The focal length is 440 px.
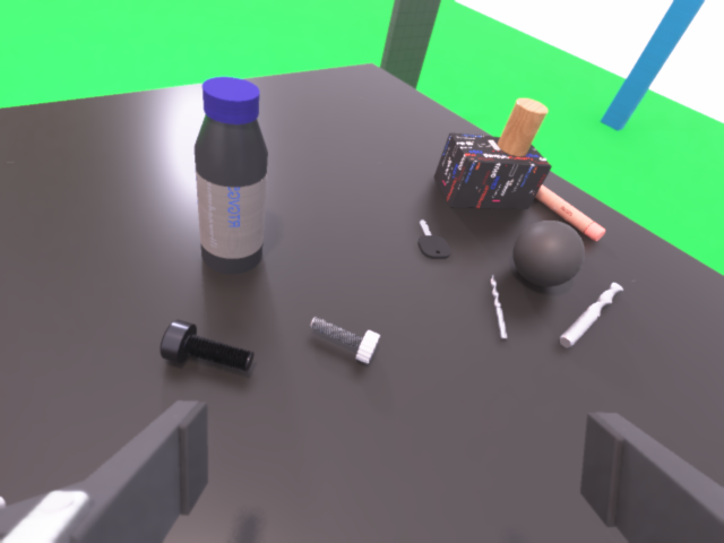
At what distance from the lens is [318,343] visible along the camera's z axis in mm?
282

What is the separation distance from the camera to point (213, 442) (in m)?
0.225

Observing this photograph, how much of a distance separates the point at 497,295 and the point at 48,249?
31.7 cm

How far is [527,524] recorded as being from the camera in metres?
0.227

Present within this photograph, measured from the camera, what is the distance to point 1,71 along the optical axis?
2.025m

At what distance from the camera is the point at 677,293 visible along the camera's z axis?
1.304 ft

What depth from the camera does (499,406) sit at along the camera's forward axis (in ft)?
0.901

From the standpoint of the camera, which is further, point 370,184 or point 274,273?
point 370,184

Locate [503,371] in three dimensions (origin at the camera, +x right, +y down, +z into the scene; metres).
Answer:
(0.095, 0.067, 0.295)

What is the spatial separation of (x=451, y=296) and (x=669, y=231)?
7.783ft

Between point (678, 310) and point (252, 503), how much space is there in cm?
37.4

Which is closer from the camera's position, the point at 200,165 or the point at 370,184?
the point at 200,165

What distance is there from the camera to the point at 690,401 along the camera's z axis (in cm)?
30.9

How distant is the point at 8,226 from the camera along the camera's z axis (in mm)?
300

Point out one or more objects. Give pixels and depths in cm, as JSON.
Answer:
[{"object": "box", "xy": [489, 173], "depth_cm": 40.4}, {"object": "bottle", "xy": [231, 175], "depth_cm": 25.4}, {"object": "ball", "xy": [549, 253], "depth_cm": 33.0}, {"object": "key", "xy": [432, 244], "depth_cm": 37.2}, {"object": "bolt", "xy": [348, 338], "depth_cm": 27.4}]

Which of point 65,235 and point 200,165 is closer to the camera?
point 200,165

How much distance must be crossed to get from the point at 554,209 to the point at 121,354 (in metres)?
0.404

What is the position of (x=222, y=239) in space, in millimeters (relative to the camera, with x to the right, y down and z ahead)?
(-90, -21, 286)
